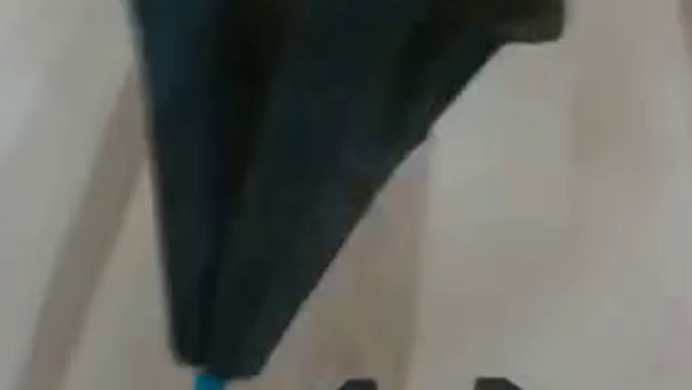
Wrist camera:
**which is nearer, the spot at [543, 128] or the spot at [653, 302]**
The spot at [653, 302]

**Is the camera closer to the spot at [62, 6] than to the spot at [560, 204]? (Y/N)**
N

**What's the straight distance from the spot at [653, 302] over to the spot at [560, 204] (meters)?**
About 0.04 m

**camera to the spot at [60, 361] distance pls
Give it in meters.**
About 0.21 m

**Find the distance between the spot at [104, 89] and the camera. Give it in meters.**
About 0.27 m

